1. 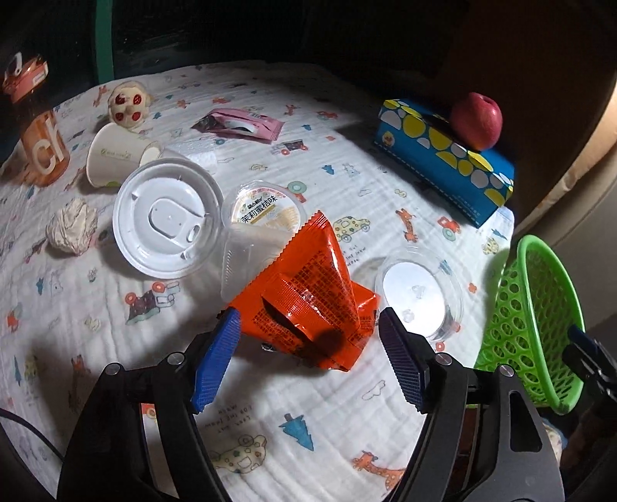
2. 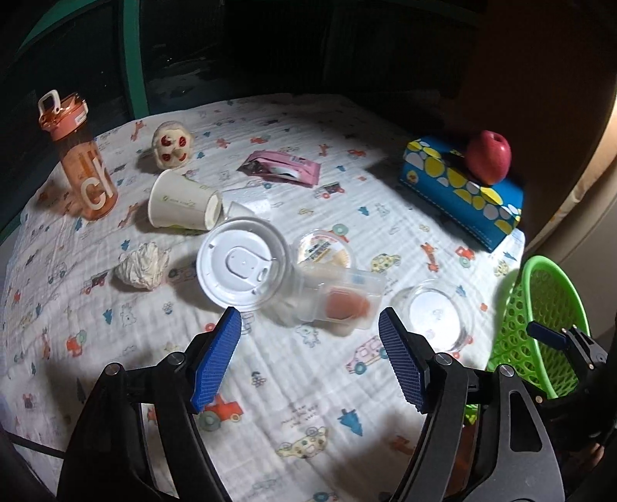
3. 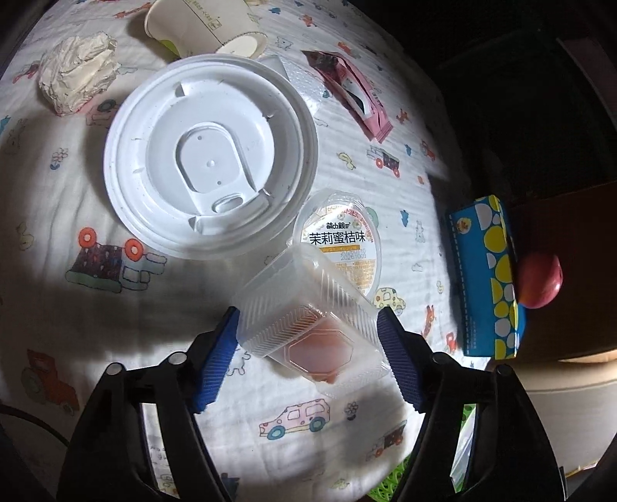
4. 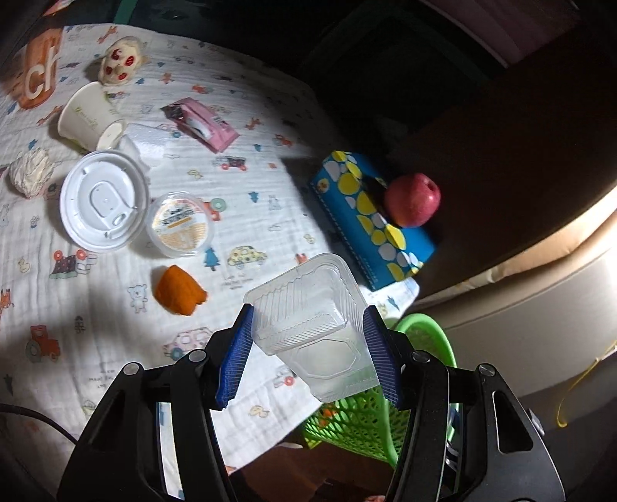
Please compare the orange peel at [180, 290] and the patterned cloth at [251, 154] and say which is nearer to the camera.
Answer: The orange peel.
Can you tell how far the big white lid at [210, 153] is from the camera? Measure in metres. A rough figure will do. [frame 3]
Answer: Estimated at 0.09 meters.
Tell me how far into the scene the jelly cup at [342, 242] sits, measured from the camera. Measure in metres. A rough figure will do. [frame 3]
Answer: 0.13 meters or so.
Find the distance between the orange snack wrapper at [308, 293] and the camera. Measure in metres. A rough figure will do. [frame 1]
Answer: The depth is 0.12 meters.
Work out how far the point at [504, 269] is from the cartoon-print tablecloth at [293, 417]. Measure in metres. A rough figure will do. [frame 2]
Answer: It comes to 0.38 meters.
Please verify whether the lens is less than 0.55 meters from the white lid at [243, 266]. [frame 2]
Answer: Yes
